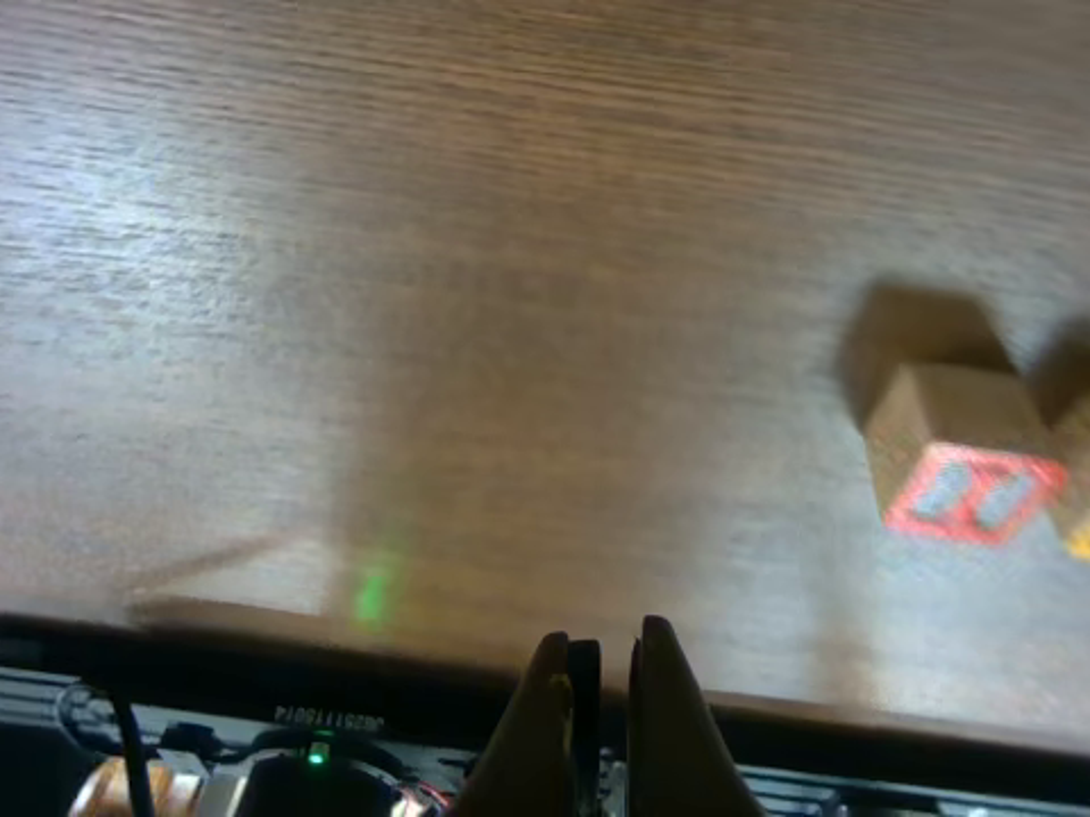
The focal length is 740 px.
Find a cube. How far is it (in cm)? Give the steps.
Position in the image: (966, 468)
Endpoints: (866, 439), (1061, 469)
Size in the image = sqrt((1061 - 866)^2 + (469 - 439)^2) = 197 px
Actual size: about 4.4 cm
Distance = focal length * actual size / size in the image = 740 * 4.4 / 197 = 16.5 cm
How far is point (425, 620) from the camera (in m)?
0.283
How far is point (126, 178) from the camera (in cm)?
16.2
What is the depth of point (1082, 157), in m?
0.140
